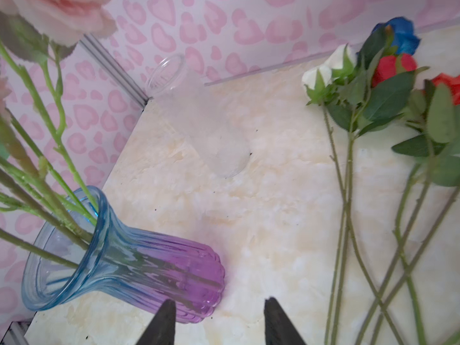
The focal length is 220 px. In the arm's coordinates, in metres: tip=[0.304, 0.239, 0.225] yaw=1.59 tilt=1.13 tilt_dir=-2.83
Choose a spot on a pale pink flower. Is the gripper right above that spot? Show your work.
Pale pink flower: pixel (64, 16)
Spot straight below the gripper: (309, 326)
Error right in the image ≈ -0.033 m
Error up in the image ≈ 0.117 m
Image right, in the arm's axes = (cos(yaw), sin(yaw)) = (cos(1.59), sin(1.59)) = (-0.019, 1.000)
Image up, in the arm's axes = (-sin(yaw), cos(yaw)) = (-1.000, -0.019)
Move = error right × image right + error up × image up = -0.033 × (-0.019, 1.000) + 0.117 × (-1.000, -0.019) = (-0.116, -0.035) m
Goal = tip + move = (0.304, 0.239) + (-0.116, -0.035) = (0.188, 0.204) m
Length of the move = √((-0.116)² + (-0.035)²) = 0.121 m
Lined up (within 0.02 m)? 0.121 ≥ 0.02, so no
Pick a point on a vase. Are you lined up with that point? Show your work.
Vase: pixel (146, 267)
Spot straight below the gripper: (309, 326)
Error right in the image ≈ -0.123 m
Error up in the image ≈ 0.048 m
Image right, in the arm's axes = (cos(yaw), sin(yaw)) = (cos(1.59), sin(1.59)) = (-0.019, 1.000)
Image up, in the arm's axes = (-sin(yaw), cos(yaw)) = (-1.000, -0.019)
Move = error right × image right + error up × image up = -0.123 × (-0.019, 1.000) + 0.048 × (-1.000, -0.019) = (-0.046, -0.124) m
Goal = tip + move = (0.304, 0.239) + (-0.046, -0.124) = (0.258, 0.115) m
Length of the move = √((-0.046)² + (-0.124)²) = 0.132 m
Lined up (within 0.02 m)? 0.132 ≥ 0.02, so no
